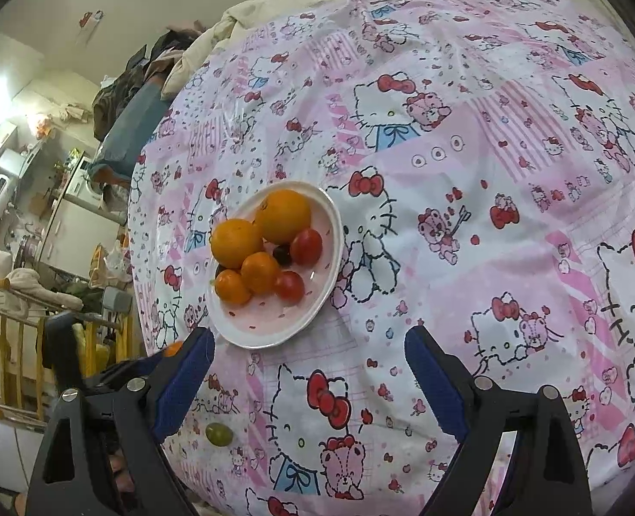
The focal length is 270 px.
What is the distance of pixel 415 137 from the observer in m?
0.244

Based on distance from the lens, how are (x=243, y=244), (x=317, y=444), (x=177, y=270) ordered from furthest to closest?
(x=177, y=270), (x=243, y=244), (x=317, y=444)

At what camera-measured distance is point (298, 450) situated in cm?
20.1

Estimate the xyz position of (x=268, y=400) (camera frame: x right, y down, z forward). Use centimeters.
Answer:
(-5.0, 14.9, 24.7)

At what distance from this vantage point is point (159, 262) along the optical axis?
1.299 ft

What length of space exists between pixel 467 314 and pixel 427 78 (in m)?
0.273

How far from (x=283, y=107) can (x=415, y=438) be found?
463mm

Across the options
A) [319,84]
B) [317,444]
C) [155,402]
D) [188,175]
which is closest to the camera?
[155,402]

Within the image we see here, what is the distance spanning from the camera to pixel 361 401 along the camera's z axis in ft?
0.651

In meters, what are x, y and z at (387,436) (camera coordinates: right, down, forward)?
(0.056, 0.139, 0.168)

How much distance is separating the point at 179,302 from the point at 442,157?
15.40 inches

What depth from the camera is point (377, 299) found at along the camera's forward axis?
220mm

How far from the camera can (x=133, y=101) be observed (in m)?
0.547

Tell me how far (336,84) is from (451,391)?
1.362ft

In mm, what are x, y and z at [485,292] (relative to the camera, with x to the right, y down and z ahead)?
(130, 27, 174)

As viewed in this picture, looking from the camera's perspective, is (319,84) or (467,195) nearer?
(467,195)

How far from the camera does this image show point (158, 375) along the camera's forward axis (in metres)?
0.071

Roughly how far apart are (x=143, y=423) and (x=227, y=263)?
0.850 ft

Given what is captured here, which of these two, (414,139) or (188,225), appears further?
(188,225)

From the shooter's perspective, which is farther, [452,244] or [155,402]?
[452,244]

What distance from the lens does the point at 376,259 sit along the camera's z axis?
230mm

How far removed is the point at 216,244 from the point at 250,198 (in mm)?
79

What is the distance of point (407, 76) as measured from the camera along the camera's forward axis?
267 mm
